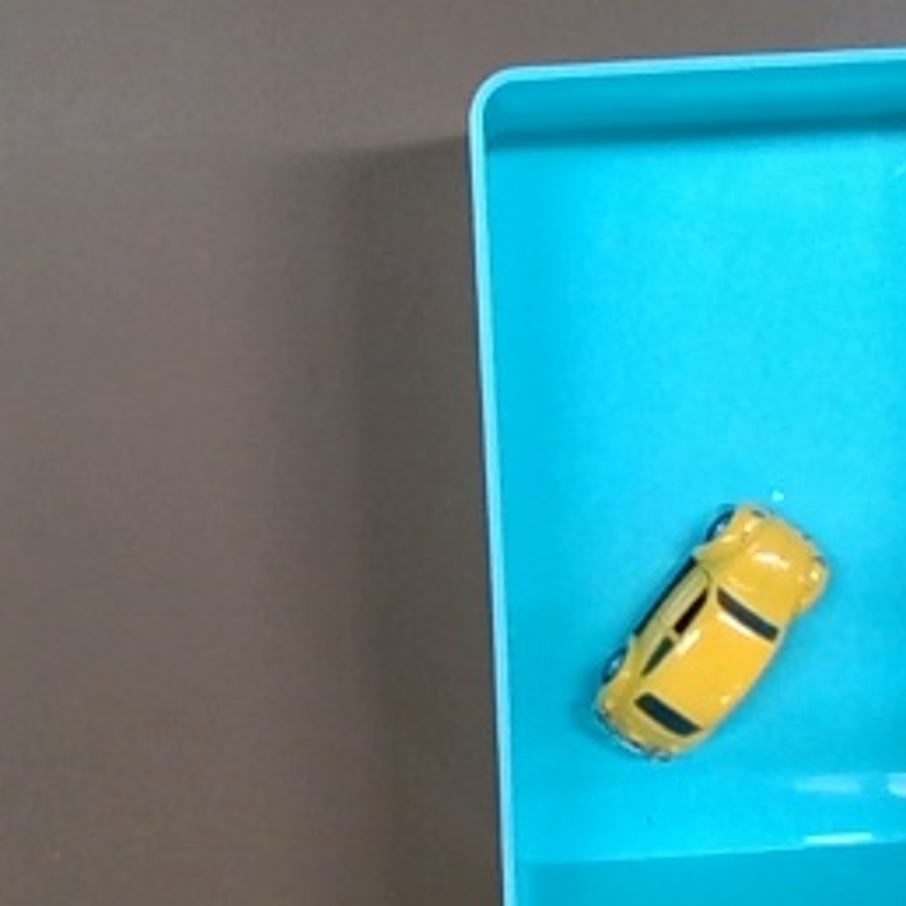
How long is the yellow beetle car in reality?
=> 10.9 cm
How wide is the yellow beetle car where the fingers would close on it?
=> 4.6 cm
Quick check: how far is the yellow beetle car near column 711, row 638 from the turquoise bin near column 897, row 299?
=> 15.3 cm
